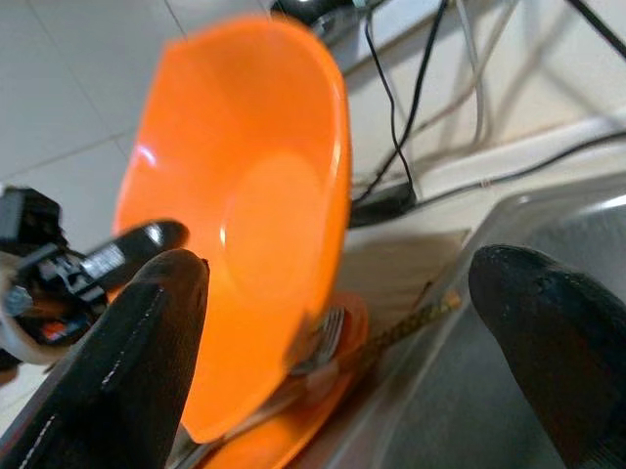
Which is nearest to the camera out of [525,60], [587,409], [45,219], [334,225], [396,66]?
[587,409]

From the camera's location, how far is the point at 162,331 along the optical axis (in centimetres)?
6.9

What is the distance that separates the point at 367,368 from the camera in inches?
10.05

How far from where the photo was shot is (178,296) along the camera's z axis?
7.7cm

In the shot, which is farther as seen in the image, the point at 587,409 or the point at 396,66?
the point at 396,66

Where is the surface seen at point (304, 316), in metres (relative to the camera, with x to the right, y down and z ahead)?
(-0.001, 0.035, 0.154)

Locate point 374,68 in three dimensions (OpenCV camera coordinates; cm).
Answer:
(8.6, -20.6, 50.4)

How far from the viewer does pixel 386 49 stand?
470mm

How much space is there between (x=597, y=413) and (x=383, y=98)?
50.1cm

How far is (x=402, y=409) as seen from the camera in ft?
0.76

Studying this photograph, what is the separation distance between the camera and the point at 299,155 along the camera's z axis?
0.22m

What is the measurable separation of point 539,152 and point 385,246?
19.3 cm

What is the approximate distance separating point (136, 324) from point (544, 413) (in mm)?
78

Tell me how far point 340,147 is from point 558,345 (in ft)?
0.34

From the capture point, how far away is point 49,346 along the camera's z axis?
0.24 meters

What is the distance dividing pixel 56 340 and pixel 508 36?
18.44 inches

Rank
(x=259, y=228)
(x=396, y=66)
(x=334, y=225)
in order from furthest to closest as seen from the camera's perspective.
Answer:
(x=396, y=66)
(x=259, y=228)
(x=334, y=225)

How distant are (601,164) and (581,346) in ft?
1.26

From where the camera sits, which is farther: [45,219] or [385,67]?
[385,67]

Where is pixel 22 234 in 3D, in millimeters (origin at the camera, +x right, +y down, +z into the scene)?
(-187, 5, 257)

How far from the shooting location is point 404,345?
0.848 feet

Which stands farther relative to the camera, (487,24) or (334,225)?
(487,24)

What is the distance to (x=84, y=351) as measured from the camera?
0.06 meters
